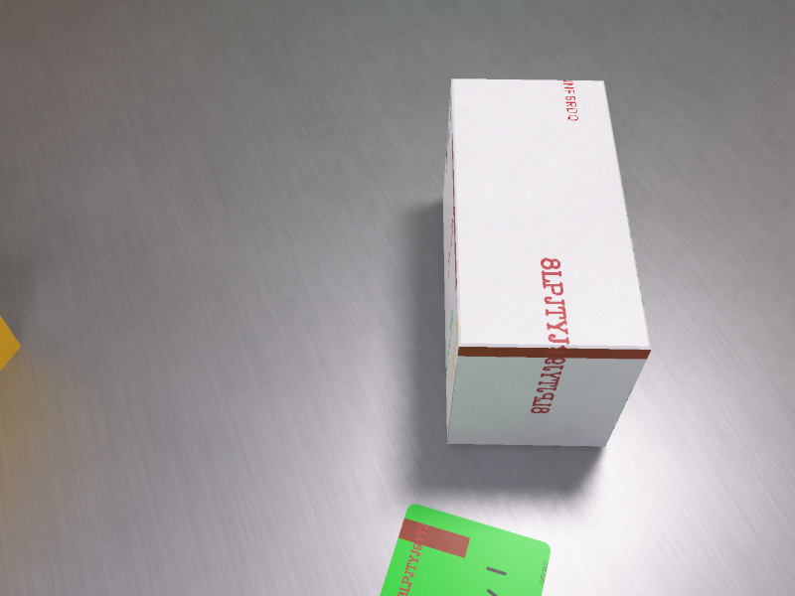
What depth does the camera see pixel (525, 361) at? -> 11.0 inches
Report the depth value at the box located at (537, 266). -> 11.4 inches
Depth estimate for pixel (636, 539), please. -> 12.3 inches
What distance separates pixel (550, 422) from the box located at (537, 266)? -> 2.5 inches
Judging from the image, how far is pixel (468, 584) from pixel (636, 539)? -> 2.5 inches
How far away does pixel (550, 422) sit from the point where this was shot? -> 12.4 inches
